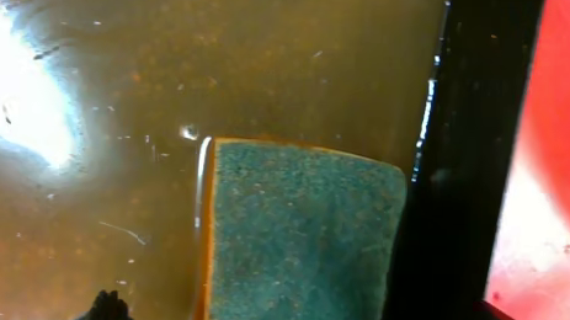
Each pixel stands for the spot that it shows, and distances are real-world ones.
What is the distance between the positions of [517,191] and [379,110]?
66 millimetres

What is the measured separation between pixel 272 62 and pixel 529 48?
0.075m

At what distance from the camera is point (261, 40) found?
0.435ft

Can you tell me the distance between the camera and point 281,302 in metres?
0.106

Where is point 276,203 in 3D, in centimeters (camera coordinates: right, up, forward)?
(-0.2, -1.2, 10.5)

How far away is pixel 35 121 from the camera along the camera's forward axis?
0.120m

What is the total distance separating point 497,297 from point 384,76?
0.097m

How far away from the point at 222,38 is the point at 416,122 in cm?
7.3

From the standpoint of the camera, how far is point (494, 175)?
0.108m

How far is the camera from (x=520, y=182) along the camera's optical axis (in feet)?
0.502

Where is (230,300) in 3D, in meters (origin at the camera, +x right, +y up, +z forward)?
(-0.014, -0.037, 0.104)

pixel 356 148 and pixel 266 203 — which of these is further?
pixel 356 148

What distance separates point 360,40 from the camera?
0.139 meters

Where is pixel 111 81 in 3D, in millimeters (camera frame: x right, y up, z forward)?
(-53, 24, 124)

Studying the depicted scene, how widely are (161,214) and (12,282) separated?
4.7 centimetres

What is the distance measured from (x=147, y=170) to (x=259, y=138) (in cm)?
3.7

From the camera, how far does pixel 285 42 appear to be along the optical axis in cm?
13.4

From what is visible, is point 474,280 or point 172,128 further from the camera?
point 172,128

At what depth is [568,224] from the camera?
158 mm

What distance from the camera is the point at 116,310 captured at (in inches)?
3.50
